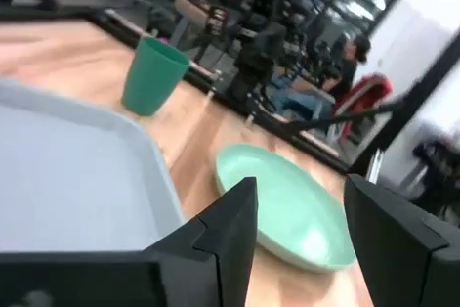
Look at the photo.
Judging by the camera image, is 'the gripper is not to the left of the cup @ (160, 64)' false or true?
True.

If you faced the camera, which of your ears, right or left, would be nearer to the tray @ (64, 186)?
Right.

